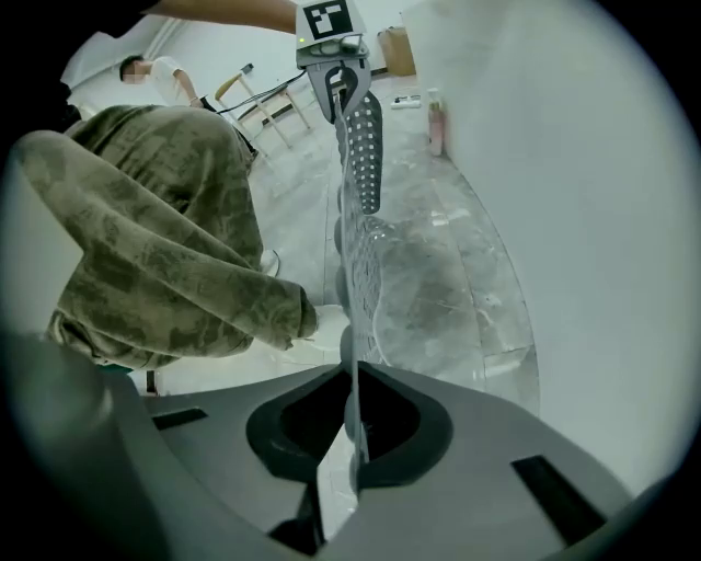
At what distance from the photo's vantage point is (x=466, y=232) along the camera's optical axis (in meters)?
0.402

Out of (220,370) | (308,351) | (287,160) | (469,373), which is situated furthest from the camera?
(287,160)

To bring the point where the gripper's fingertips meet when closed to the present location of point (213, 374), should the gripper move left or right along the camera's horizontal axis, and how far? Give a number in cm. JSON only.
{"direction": "left", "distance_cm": 63.1}

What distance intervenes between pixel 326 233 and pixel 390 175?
33.8cm

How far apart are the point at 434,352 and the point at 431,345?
17 mm

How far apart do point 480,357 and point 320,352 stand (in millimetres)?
398

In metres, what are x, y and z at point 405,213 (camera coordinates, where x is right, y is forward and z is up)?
(0.166, 0.489, 0.213)

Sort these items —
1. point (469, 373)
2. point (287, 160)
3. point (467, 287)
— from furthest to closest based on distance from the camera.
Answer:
point (287, 160) → point (467, 287) → point (469, 373)

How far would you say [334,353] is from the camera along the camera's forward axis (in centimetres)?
41.5

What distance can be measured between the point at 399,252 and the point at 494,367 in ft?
1.223

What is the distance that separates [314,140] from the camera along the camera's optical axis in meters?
0.942

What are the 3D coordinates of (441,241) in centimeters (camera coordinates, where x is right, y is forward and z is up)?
(24.5, 41.8, 10.7)

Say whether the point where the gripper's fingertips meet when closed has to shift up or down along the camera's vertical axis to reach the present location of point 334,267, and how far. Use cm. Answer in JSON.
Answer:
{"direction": "up", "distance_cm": 9.1}

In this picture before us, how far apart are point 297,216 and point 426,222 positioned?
51.4cm

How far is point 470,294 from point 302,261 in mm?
517

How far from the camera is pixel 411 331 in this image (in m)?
0.370

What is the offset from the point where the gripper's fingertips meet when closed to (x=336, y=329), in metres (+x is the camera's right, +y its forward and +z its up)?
(-0.036, 0.313, -0.075)

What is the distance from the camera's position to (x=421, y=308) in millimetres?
381

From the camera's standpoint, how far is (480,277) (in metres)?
0.353

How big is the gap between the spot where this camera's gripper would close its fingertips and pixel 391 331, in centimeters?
30.6

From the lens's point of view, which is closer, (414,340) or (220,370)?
(414,340)

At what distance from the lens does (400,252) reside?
450 millimetres

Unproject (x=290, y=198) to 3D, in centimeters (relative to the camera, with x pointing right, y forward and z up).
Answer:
(-30.5, 73.4, 39.9)

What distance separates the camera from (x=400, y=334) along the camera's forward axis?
1.235ft

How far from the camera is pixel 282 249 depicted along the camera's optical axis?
624 mm

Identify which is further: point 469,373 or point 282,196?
point 282,196

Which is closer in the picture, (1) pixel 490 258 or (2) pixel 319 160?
(1) pixel 490 258
